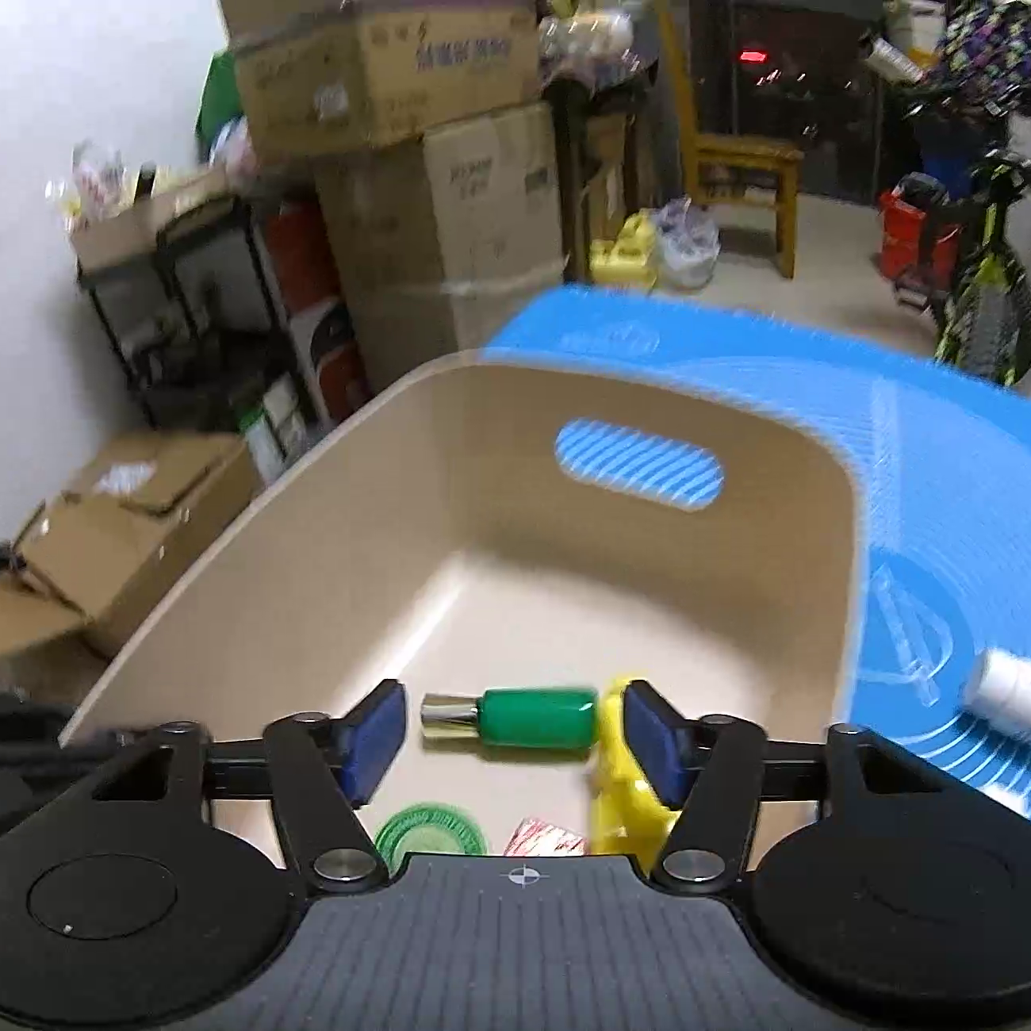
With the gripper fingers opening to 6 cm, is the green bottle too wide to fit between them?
no
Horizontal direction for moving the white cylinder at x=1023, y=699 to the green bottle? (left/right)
left
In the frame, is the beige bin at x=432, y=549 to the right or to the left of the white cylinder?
left
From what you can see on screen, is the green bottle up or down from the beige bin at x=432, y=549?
down
